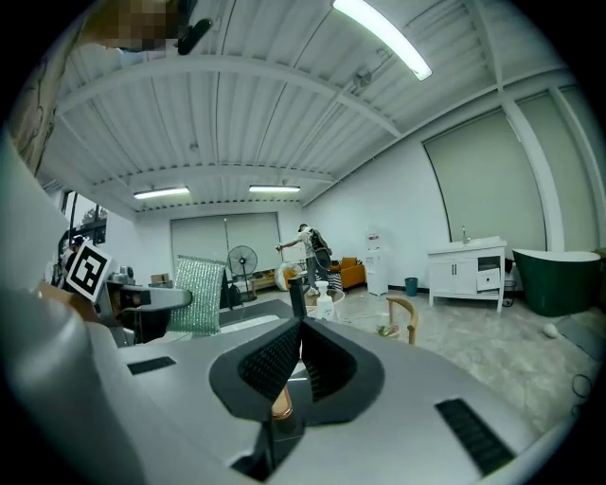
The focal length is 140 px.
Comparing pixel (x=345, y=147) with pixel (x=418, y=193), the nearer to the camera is pixel (x=418, y=193).
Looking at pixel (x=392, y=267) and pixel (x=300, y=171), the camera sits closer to pixel (x=392, y=267).
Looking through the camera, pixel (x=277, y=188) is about 3.01 m away.
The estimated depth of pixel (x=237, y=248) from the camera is 3.39 m.
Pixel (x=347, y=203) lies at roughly 3.37 m from the camera.
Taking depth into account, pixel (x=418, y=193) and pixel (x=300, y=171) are 2.42 m apart.
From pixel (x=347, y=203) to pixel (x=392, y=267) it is 1.84 m.
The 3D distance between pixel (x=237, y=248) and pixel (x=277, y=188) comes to 1.77 m.
